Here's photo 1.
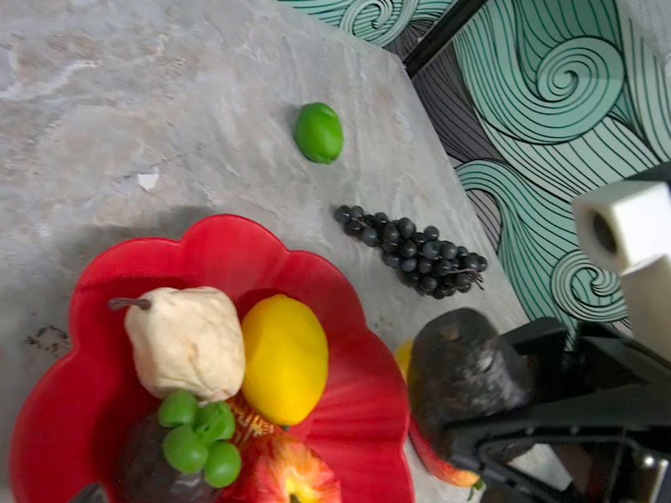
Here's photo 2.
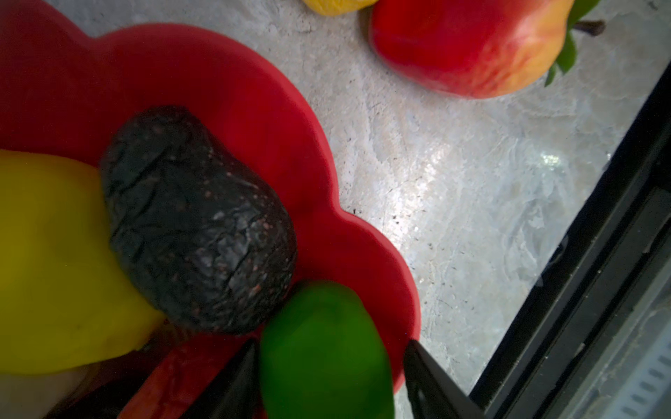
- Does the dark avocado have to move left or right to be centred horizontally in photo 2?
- Right
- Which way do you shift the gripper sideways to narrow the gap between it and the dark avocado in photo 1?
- Right
